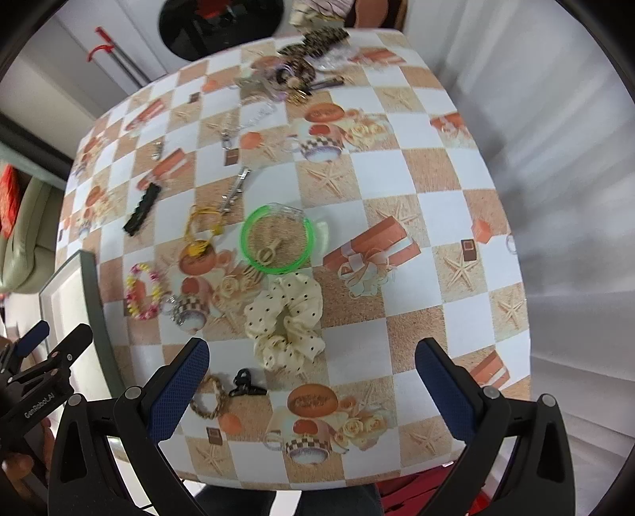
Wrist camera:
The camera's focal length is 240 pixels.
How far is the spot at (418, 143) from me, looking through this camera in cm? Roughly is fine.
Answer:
26 cm.
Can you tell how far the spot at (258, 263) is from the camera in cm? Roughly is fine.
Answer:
25 cm.
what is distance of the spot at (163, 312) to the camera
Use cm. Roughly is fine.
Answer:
26 cm.
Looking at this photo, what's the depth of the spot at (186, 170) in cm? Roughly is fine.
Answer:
29 cm.
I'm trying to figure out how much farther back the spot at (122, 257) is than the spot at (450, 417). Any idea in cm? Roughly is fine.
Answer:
21 cm.
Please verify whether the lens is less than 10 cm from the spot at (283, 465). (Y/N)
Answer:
N.
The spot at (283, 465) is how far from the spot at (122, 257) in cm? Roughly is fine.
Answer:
35 cm.
